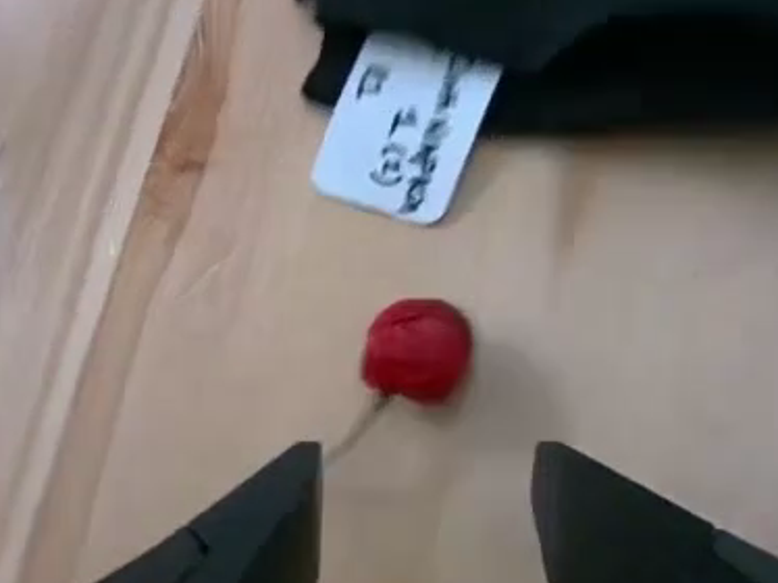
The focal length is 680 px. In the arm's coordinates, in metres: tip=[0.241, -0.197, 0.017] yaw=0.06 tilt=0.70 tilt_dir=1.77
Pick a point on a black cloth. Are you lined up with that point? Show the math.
Black cloth: pixel (687, 55)
Where the gripper would land, going straight down: (446, 505)
Offset right in the picture ≈ 0.057 m
Offset up in the picture ≈ 0.093 m
Picture right, in the arm's axes = (cos(yaw), sin(yaw)) = (cos(0.06), sin(0.06)) = (0.998, 0.060)
Picture up, in the arm's axes = (-sin(yaw), cos(yaw)) = (-0.060, 0.998)
Move = offset right * picture right + offset up * picture up = 0.057 * (0.998, 0.060) + 0.093 * (-0.060, 0.998) = (0.051, 0.096) m
New position = tip + move = (0.241, -0.197) + (0.051, 0.096) = (0.292, -0.101) m
Length of the move = sqrt(0.051^2 + 0.096^2) = 0.109 m
Lined up (within 0.02 m)? 0.109 >= 0.02, so no
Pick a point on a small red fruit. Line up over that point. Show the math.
Small red fruit: pixel (417, 352)
Where the gripper would land, going straight down: (446, 505)
Offset right in the picture ≈ -0.004 m
Offset up in the picture ≈ 0.027 m
Picture right, in the arm's axes = (cos(yaw), sin(yaw)) = (cos(0.06), sin(0.06)) = (0.998, 0.060)
Picture up, in the arm's axes = (-sin(yaw), cos(yaw)) = (-0.060, 0.998)
Move = offset right * picture right + offset up * picture up = -0.004 * (0.998, 0.060) + 0.027 * (-0.060, 0.998) = (-0.006, 0.027) m
New position = tip + move = (0.241, -0.197) + (-0.006, 0.027) = (0.235, -0.170) m
Length of the move = sqrt((-0.006)^2 + 0.027^2) = 0.028 m
Lined up already (within 0.02 m)? 0.028 >= 0.02, so no
